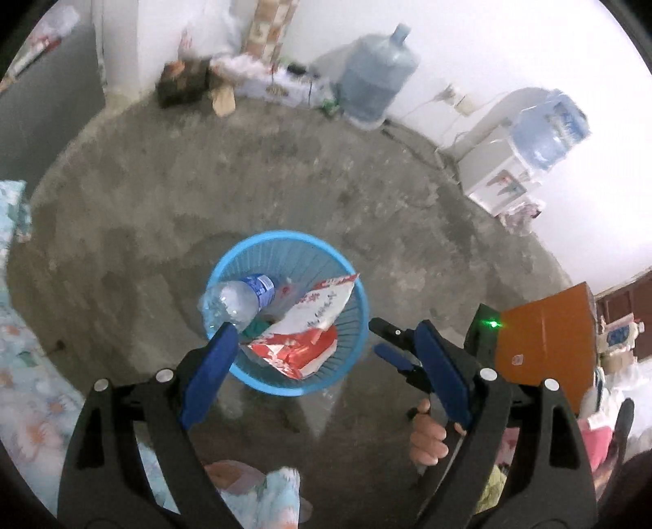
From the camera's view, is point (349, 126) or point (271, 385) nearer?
point (271, 385)

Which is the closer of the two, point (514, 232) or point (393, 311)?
point (393, 311)

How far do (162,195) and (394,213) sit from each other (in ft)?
2.332

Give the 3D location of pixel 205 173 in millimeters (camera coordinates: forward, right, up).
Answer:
(619, -340, 241)

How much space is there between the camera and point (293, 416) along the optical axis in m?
0.475

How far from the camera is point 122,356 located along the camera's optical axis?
1.256ft

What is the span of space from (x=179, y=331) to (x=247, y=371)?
0.847ft

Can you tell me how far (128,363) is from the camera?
38.5cm

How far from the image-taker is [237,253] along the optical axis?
0.356m

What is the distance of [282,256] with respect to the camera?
1.465ft

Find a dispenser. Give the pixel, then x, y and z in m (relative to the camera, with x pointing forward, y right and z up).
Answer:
(494,171), at (0.882, 0.744, 0.389)

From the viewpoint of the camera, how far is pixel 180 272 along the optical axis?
1.663ft

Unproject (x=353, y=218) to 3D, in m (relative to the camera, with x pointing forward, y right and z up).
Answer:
(0.736, 0.078, 0.120)

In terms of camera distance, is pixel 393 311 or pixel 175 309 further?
pixel 393 311

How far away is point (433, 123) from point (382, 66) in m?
0.468

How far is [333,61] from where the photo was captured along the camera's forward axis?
0.887 metres

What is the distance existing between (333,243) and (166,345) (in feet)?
1.615

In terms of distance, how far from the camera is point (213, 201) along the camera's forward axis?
0.599 m
